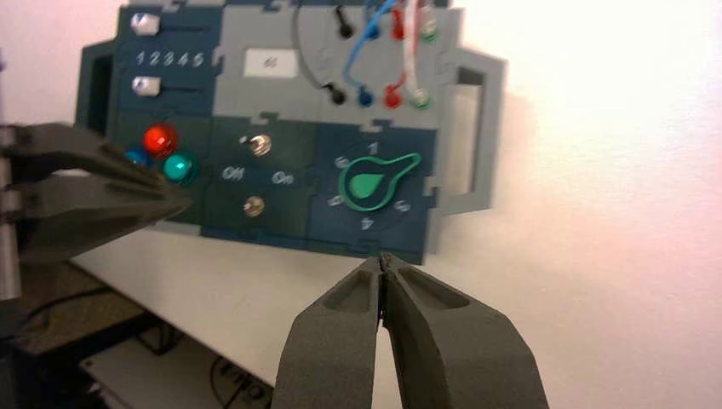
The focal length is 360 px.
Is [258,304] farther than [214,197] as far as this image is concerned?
Yes

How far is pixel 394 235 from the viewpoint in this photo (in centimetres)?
29.4

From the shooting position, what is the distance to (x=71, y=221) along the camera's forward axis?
168mm

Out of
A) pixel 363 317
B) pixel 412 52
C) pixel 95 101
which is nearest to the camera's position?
pixel 363 317

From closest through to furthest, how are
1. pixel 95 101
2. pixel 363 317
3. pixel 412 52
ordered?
pixel 363 317, pixel 412 52, pixel 95 101

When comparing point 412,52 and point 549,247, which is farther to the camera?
point 549,247

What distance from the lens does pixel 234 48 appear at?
322 millimetres

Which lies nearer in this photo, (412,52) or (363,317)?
(363,317)

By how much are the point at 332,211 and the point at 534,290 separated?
8.58 inches

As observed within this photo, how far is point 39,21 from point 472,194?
0.56m

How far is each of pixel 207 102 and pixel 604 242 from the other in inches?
15.61

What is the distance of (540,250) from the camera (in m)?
0.36

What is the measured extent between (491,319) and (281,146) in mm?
261

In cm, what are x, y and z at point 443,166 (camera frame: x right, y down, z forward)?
(7.0, -3.2, 28.8)

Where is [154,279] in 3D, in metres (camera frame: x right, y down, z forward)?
(-0.239, 0.086, 0.428)

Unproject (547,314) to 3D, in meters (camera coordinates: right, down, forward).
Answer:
(0.188, 0.107, 0.354)

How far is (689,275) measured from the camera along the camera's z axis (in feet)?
1.10

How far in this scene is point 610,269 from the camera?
34.6cm

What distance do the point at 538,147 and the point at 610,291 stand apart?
0.15 m

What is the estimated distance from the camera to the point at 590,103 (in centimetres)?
35.0

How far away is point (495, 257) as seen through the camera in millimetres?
364

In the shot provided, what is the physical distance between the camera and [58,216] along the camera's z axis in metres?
0.16
